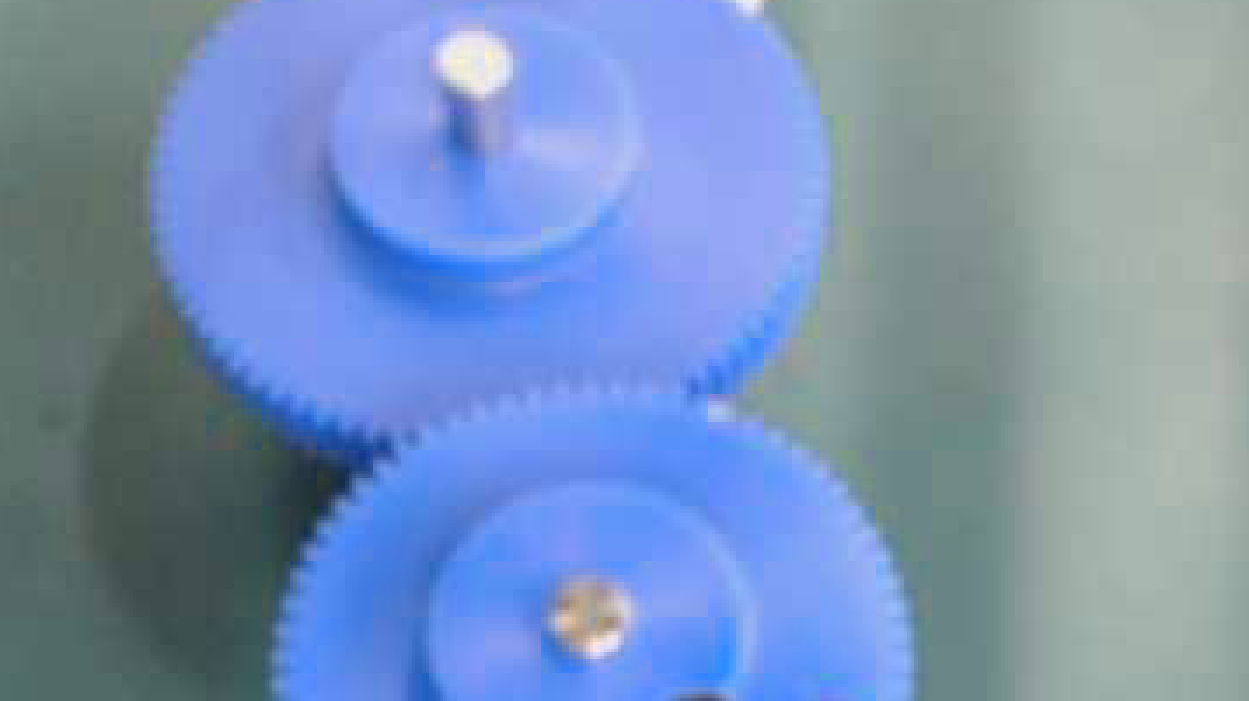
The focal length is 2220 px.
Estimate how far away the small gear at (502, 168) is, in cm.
39.6
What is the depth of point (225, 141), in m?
0.397
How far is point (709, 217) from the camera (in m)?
0.395
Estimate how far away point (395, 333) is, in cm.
38.6
